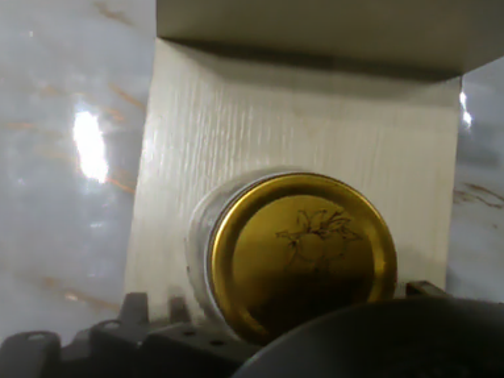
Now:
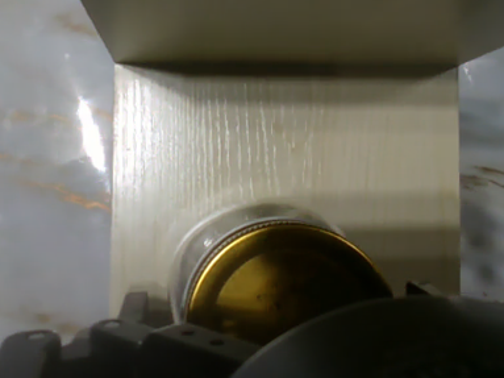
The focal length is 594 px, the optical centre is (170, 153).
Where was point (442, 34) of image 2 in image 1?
[455, 36]
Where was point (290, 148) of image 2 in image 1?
[306, 131]
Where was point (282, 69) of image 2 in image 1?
[306, 60]
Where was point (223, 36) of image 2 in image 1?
[263, 16]
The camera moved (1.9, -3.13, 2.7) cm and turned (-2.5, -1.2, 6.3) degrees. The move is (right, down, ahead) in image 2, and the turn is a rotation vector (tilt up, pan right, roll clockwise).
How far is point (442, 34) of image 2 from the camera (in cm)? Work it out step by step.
Match in image 1: (455, 36)
Lens distortion: small
With the camera's turn undone = (455, 36) rotated by (2.5, 1.2, -6.3) degrees = (457, -25)
Shift in y = -25 - 34 = -59 px
Pixels from centre = -25 - 153 = -178 px
Depth = (focal length * move down - pixels from centre * move ahead) / shift = (594 * (-3.13) - (-178) * 2.7) / (-59) = (-1859.22 - (-480.6)) / (-59) = -1378.62 / (-59) = 23.4 cm
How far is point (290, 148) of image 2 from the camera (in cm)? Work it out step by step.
Match in image 1: (306, 131)
Lens distortion: small
With the camera's turn undone = (306, 131) rotated by (2.5, 1.2, -6.3) degrees = (315, 89)
Shift in y = 89 - 148 = -59 px
Pixels from centre = 89 - 153 = -64 px
Depth = (focal length * move down - pixels from centre * move ahead) / shift = (594 * (-3.13) - (-64) * 2.7) / (-59) = (-1859.22 - (-172.8)) / (-59) = -1686.42 / (-59) = 28.6 cm
